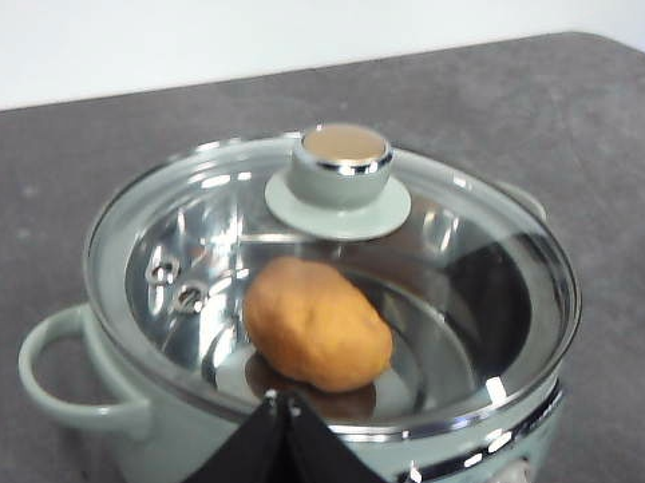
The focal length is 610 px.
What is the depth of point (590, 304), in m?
0.496
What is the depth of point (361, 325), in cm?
32.2
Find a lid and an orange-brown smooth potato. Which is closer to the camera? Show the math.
Lid: at (467, 278), depth ≈ 35.5 cm
Orange-brown smooth potato: at (313, 323), depth ≈ 32.0 cm
Comparison: 32.0 < 35.5
Closer: orange-brown smooth potato
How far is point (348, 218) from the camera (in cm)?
27.3
